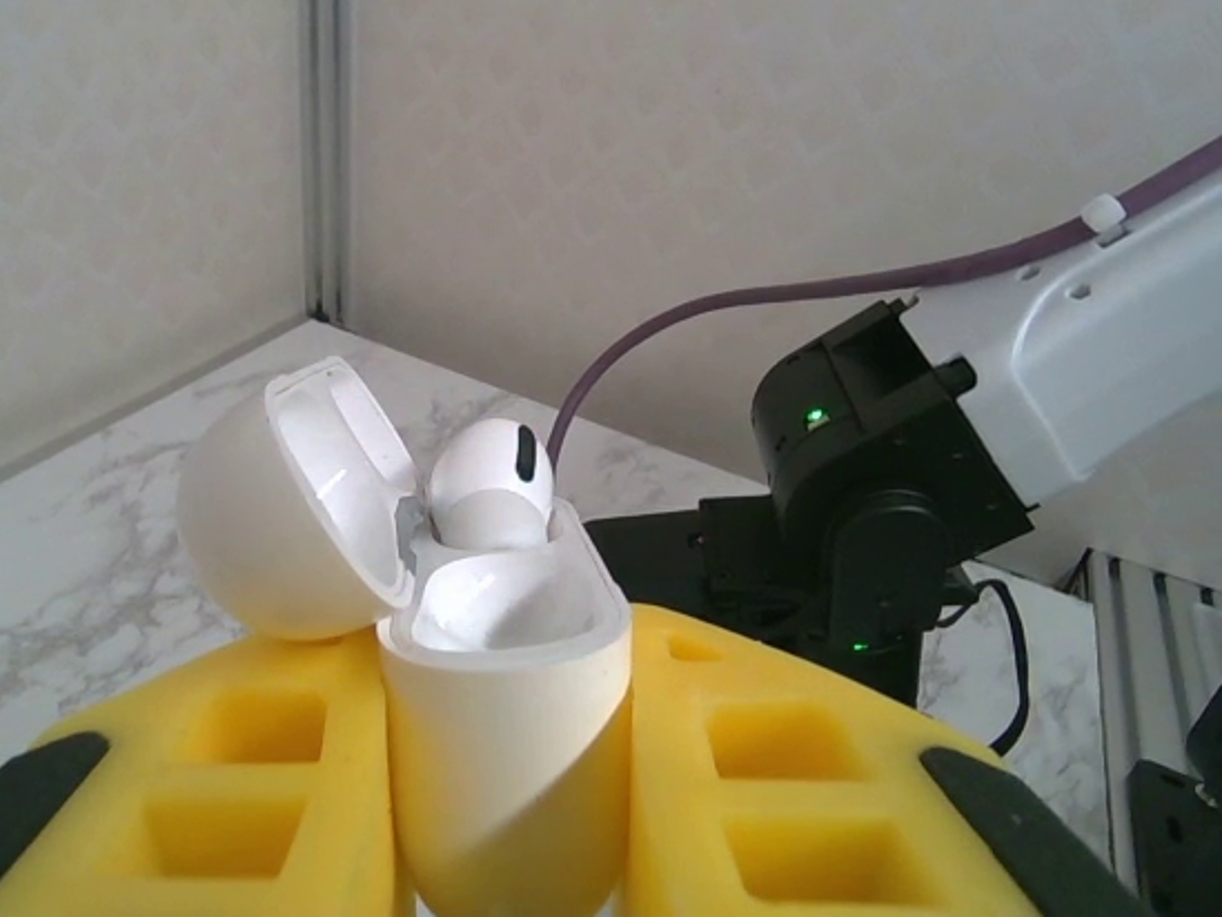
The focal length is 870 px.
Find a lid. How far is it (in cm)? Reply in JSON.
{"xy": [299, 504], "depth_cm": 6.2}
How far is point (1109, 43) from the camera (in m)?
0.538
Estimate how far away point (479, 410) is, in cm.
75.6
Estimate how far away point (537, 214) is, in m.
0.785
